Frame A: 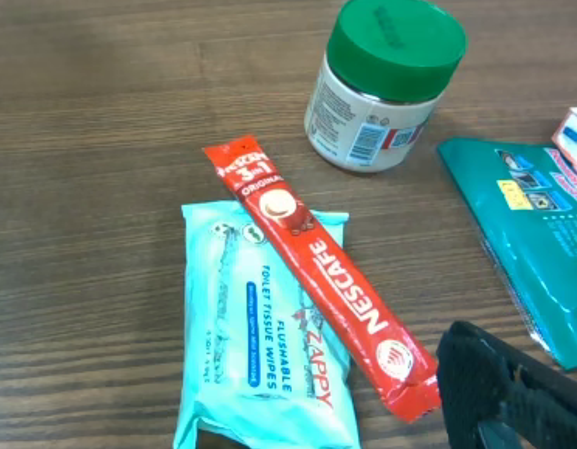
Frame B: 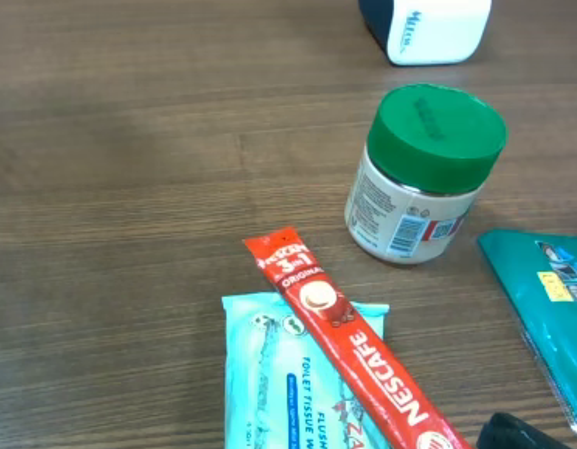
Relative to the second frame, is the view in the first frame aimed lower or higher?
lower
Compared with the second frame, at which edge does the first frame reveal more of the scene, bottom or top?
bottom
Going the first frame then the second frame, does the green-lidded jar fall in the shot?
yes
